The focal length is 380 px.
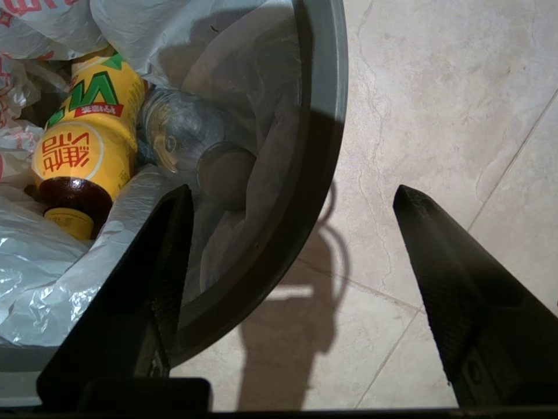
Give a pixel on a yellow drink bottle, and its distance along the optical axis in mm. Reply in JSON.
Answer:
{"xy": [88, 137], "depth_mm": 258}

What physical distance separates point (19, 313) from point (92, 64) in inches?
8.34

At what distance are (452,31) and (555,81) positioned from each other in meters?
0.14

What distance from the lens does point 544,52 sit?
1.352 ft

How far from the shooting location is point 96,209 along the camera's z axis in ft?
0.85

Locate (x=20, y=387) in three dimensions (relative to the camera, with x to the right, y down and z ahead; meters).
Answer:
(-0.110, 0.075, 0.153)

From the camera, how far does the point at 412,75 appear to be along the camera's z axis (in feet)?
1.34

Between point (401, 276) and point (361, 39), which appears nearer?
point (361, 39)

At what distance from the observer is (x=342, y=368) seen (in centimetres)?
51.5

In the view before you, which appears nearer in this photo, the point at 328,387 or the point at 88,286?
the point at 88,286

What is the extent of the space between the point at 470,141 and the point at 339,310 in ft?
0.85

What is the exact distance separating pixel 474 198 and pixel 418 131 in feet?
0.37

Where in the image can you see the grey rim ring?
(319, 145)

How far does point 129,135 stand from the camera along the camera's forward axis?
287mm

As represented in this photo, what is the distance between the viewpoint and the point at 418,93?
0.41 m

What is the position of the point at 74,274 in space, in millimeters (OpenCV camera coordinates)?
(-98, 31, 174)

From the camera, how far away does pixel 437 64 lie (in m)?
0.41

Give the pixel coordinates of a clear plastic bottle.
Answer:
(183, 142)

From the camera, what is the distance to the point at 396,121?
0.42 metres

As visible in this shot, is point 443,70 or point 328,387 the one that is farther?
point 328,387
